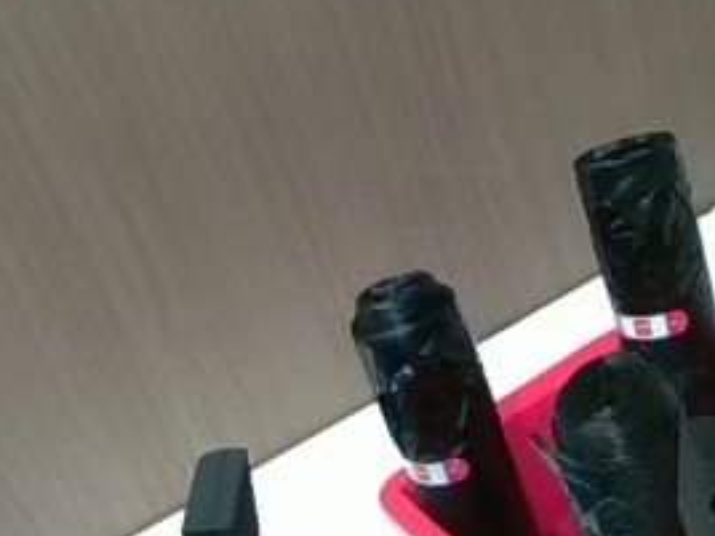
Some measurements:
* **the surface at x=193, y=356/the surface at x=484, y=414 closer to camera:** surface at x=484, y=414
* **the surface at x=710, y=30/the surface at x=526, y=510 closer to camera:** surface at x=526, y=510
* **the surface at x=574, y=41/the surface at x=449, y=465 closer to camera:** surface at x=449, y=465
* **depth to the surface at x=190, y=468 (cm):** 61.1
